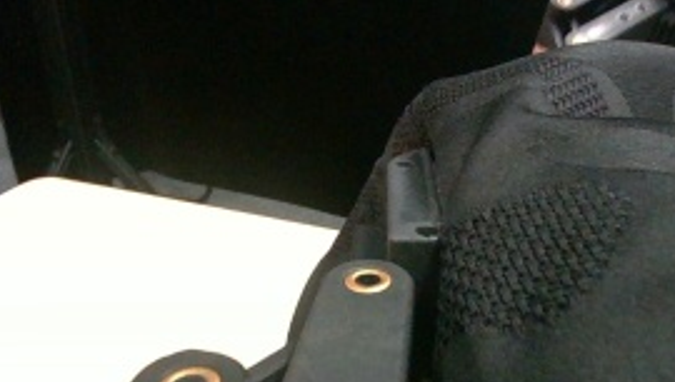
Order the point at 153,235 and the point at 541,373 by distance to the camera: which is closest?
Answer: point at 541,373
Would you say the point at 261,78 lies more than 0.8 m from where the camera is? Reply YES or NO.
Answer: YES
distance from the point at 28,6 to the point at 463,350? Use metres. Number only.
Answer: 1.56
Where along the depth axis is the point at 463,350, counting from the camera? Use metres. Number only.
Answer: 0.07
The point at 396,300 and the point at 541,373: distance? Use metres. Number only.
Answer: 0.02
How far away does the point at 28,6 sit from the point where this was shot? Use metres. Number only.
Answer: 1.35
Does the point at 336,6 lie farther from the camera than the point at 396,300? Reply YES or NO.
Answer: YES
